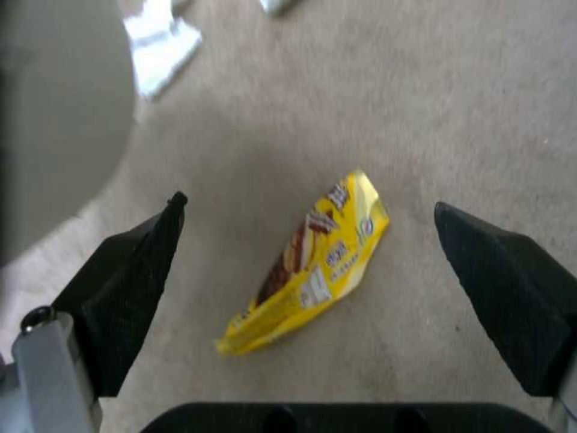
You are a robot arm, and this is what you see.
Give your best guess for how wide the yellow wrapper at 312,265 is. 66 millimeters.
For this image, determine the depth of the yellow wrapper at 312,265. 273 millimeters.
